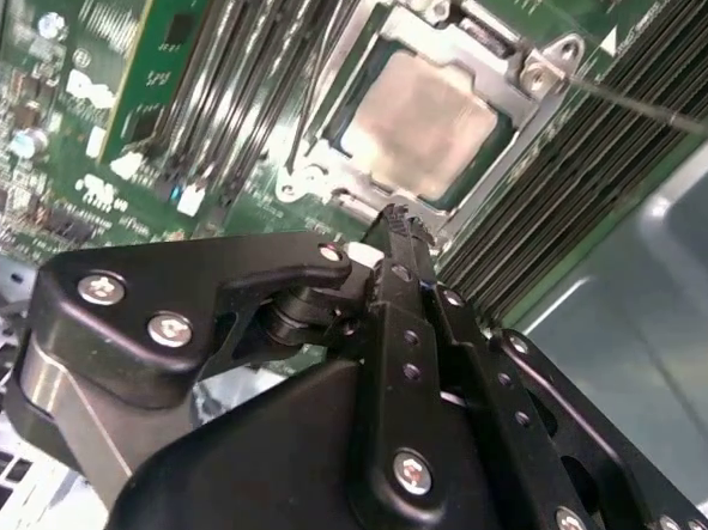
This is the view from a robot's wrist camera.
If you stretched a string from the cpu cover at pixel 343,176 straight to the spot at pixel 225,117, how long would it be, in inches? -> 1.8 in
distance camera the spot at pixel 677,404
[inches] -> 5.3 in
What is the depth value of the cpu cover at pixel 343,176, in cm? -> 17.5 cm
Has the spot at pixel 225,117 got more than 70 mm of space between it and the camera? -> yes
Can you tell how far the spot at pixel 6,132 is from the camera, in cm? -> 17.9 cm
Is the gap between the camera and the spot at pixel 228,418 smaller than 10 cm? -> yes
